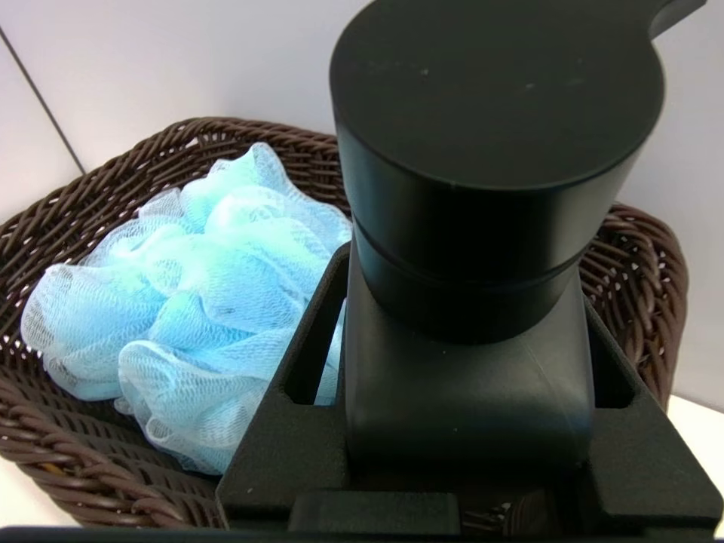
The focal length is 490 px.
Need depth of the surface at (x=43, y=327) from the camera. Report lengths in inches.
7.7 inches
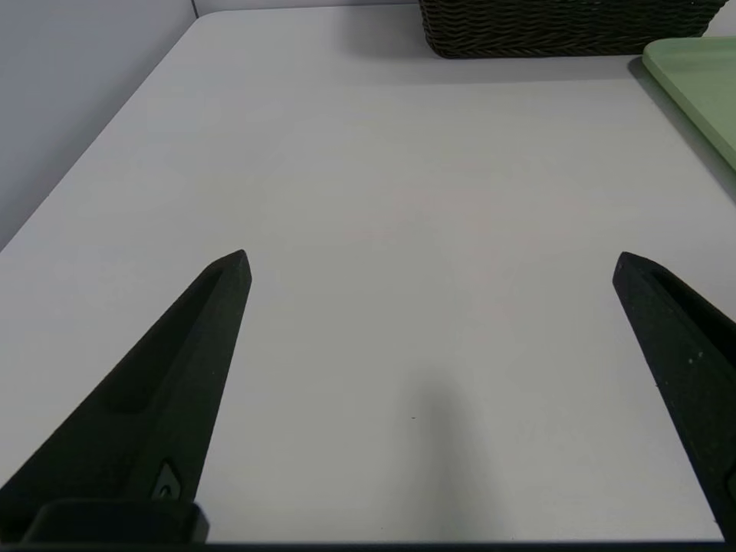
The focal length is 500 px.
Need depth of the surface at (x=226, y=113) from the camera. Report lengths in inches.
15.0 inches
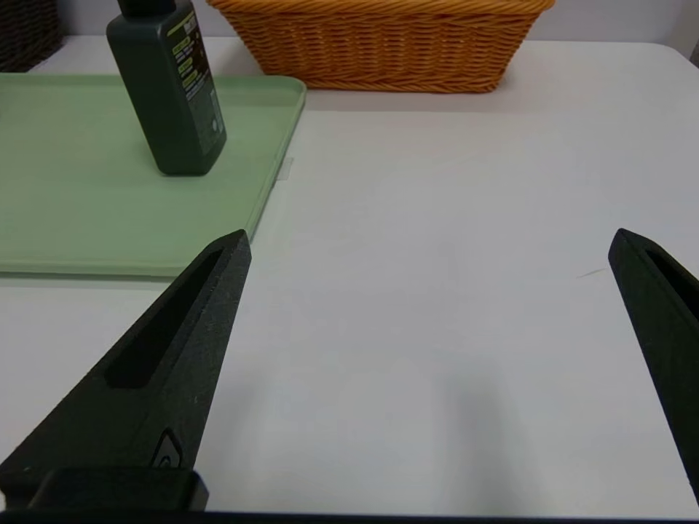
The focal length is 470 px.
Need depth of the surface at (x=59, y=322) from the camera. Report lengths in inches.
10.1 inches
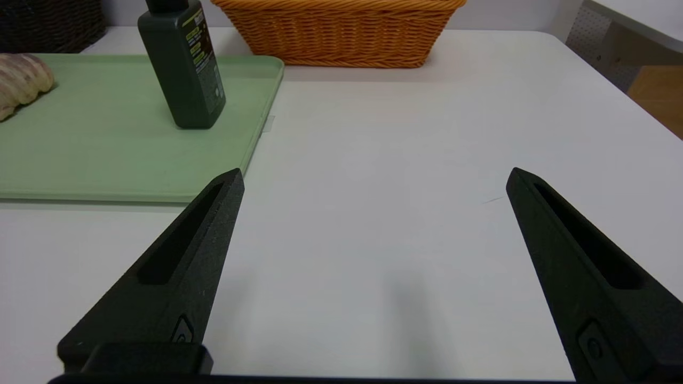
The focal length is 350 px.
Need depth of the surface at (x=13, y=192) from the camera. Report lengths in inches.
10.4 inches
